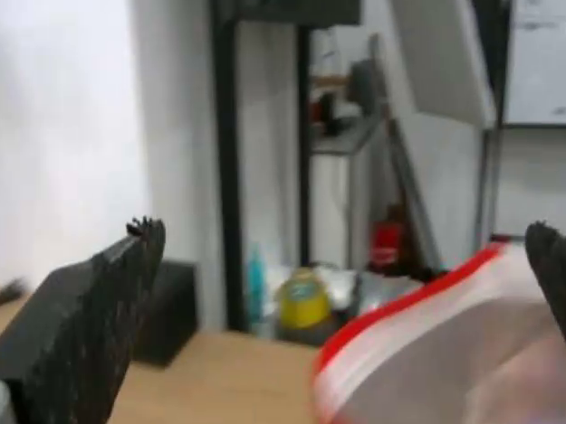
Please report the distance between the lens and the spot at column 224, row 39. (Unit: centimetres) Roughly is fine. 84
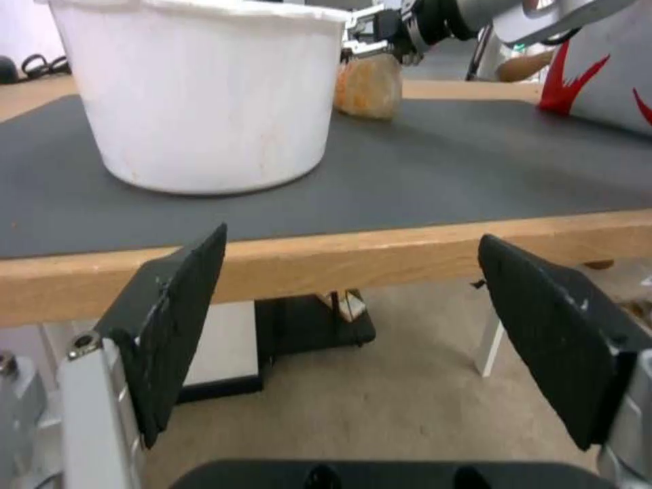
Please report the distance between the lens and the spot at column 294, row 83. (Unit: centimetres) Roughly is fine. 24
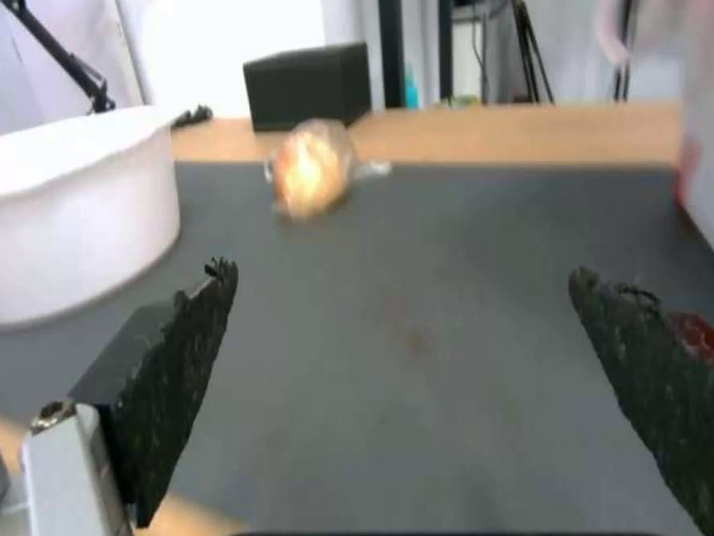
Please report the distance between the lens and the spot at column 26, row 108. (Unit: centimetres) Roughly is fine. 102
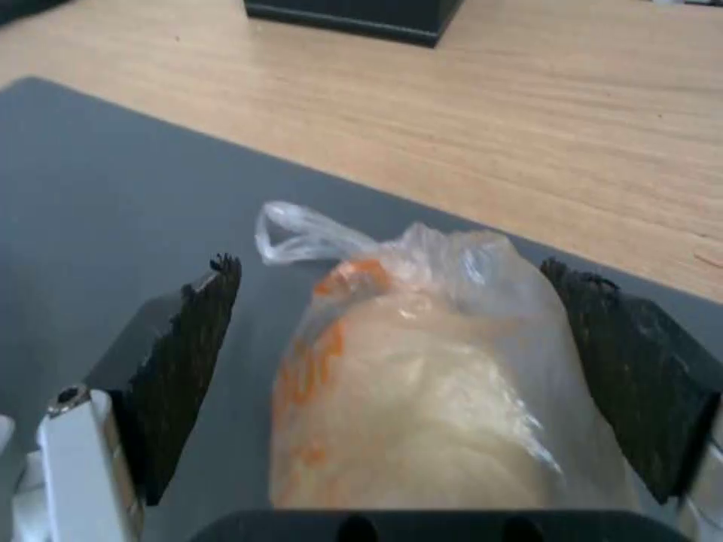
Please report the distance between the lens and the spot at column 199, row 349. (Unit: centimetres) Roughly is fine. 10
